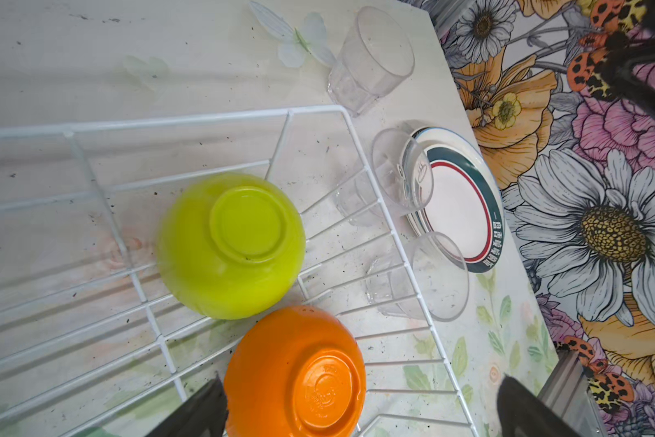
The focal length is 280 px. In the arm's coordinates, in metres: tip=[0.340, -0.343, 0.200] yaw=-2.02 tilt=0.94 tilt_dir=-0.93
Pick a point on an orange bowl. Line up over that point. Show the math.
Orange bowl: at (295, 378)
Spot straight below the gripper: (266, 371)
Offset right in the picture ≈ 0.015 m
Offset up in the picture ≈ -0.004 m
Picture right, in the arm's axes = (cos(yaw), sin(yaw)) = (cos(-2.02), sin(-2.02)) = (-0.434, -0.901)
Picture up, in the arm's axes = (-sin(yaw), cos(yaw)) = (0.901, -0.434)
Move = offset right × picture right + offset up × picture up = 0.015 × (-0.434, -0.901) + (-0.004) × (0.901, -0.434) = (-0.010, -0.012) m
Target = tip + move = (0.340, -0.343) + (-0.010, -0.012) = (0.330, -0.355) m
Length of the move = √((-0.010)² + (-0.012)²) = 0.016 m
Already lined up (within 0.02 m)? 0.016 < 0.02, so yes
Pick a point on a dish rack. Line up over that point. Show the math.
Dish rack: at (94, 351)
Spot straight below the gripper: (266, 371)
Offset right in the picture ≈ -0.100 m
Offset up in the picture ≈ 0.013 m
Picture right, in the arm's axes = (cos(yaw), sin(yaw)) = (cos(-2.02), sin(-2.02)) = (-0.434, -0.901)
Picture up, in the arm's axes = (-sin(yaw), cos(yaw)) = (0.901, -0.434)
Move = offset right × picture right + offset up × picture up = -0.100 × (-0.434, -0.901) + 0.013 × (0.901, -0.434) = (0.055, 0.084) m
Target = tip + move = (0.340, -0.343) + (0.055, 0.084) = (0.395, -0.259) m
Length of the move = √(0.055² + 0.084²) = 0.100 m
Already lined up (within 0.02 m)? 0.100 ≥ 0.02, so no
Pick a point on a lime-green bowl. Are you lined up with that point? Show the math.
Lime-green bowl: at (231, 232)
Spot straight below the gripper: (266, 371)
Offset right in the picture ≈ -0.036 m
Offset up in the picture ≈ 0.081 m
Picture right, in the arm's axes = (cos(yaw), sin(yaw)) = (cos(-2.02), sin(-2.02)) = (-0.434, -0.901)
Picture up, in the arm's axes = (-sin(yaw), cos(yaw)) = (0.901, -0.434)
Move = offset right × picture right + offset up × picture up = -0.036 × (-0.434, -0.901) + 0.081 × (0.901, -0.434) = (0.089, -0.003) m
Target = tip + move = (0.340, -0.343) + (0.089, -0.003) = (0.429, -0.346) m
Length of the move = √(0.089² + (-0.003)²) = 0.089 m
Lined up (within 0.02 m)? 0.089 ≥ 0.02, so no
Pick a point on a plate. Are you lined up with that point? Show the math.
Plate: at (462, 211)
Spot straight below the gripper: (266, 371)
Offset right in the picture ≈ 0.275 m
Offset up in the picture ≈ 0.187 m
Picture right, in the arm's axes = (cos(yaw), sin(yaw)) = (cos(-2.02), sin(-2.02)) = (-0.434, -0.901)
Picture up, in the arm's axes = (-sin(yaw), cos(yaw)) = (0.901, -0.434)
Move = offset right × picture right + offset up × picture up = 0.275 × (-0.434, -0.901) + 0.187 × (0.901, -0.434) = (0.049, -0.329) m
Target = tip + move = (0.340, -0.343) + (0.049, -0.329) = (0.389, -0.672) m
Length of the move = √(0.049² + (-0.329)²) = 0.333 m
Lined up (within 0.02 m)? 0.333 ≥ 0.02, so no
